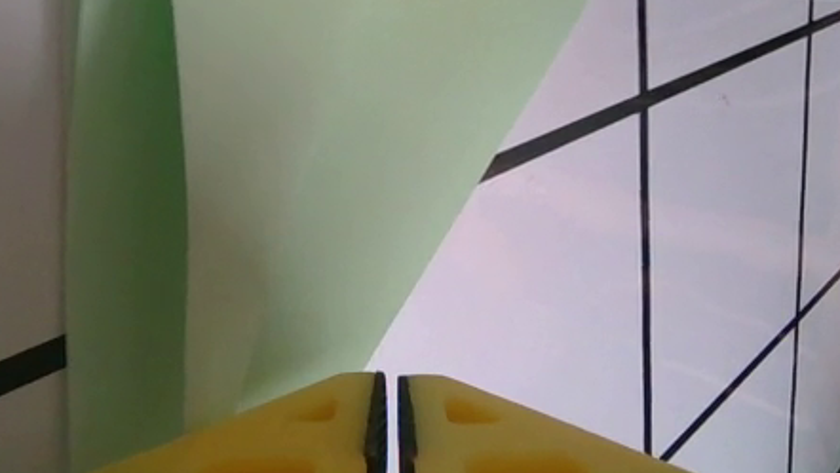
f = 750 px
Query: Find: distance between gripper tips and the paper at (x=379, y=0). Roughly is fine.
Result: 2 in.
